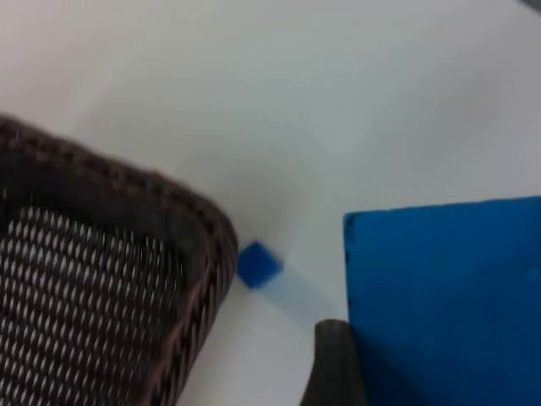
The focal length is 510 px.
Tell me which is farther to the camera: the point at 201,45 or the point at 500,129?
the point at 201,45

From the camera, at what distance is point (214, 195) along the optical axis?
45.0 cm

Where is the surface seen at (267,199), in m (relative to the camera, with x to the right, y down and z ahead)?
(-0.002, -0.016, 0.442)

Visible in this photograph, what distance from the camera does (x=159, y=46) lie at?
0.491 m

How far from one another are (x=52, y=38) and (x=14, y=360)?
0.305m

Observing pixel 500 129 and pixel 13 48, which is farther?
pixel 13 48

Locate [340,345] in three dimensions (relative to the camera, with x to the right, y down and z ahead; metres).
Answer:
(0.014, 0.025, 0.101)

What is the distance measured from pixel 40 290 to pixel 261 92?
0.255 meters

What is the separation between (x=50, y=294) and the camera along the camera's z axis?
1.426 ft

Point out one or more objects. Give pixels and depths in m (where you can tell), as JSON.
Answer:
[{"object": "large block", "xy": [445, 300]}, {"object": "small block", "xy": [257, 264], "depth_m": 0.408}]

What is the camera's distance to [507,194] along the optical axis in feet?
1.356

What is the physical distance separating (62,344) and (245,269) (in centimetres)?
16.1

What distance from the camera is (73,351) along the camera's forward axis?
421 mm

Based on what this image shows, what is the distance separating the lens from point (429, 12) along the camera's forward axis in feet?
1.501

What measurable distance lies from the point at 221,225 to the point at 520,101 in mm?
279

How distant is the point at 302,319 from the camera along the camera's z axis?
41.6cm

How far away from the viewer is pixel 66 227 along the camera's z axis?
44.7 centimetres
